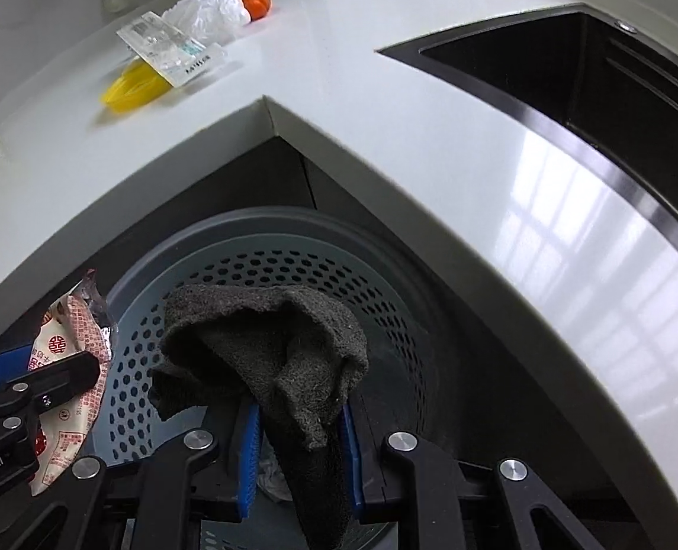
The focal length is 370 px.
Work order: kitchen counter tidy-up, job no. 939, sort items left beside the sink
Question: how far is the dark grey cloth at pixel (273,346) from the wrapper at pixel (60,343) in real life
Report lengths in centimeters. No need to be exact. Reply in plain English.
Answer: It's about 12 centimetres.

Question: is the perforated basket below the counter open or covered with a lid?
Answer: It is open at the top, with no lid on it.

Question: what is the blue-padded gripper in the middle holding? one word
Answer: Cloth

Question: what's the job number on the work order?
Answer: Job no. 939

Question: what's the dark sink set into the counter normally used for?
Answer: It is normally used for washing things like dishes and food.

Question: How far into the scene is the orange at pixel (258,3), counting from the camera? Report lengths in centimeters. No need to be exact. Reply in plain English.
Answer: 33 centimetres or so.

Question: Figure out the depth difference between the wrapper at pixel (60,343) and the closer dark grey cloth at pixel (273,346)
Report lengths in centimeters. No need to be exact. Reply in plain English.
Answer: Around 3 centimetres, I think.

